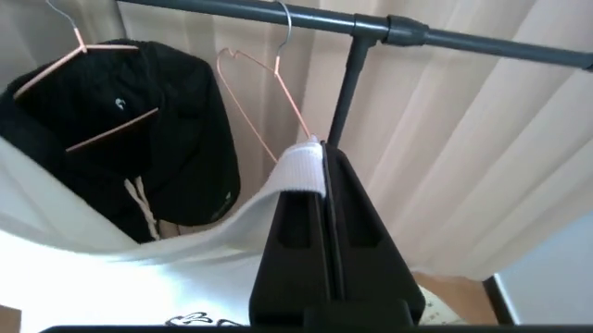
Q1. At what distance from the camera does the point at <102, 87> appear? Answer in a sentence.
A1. The camera's distance to the point at <102, 87> comes out to 48.1cm.

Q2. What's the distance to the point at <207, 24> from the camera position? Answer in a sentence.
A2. The point at <207, 24> is at a depth of 62.1cm.

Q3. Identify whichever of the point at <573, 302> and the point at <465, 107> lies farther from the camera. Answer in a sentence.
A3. Looking at the point at <573, 302> and the point at <465, 107>, the one further back is the point at <573, 302>.

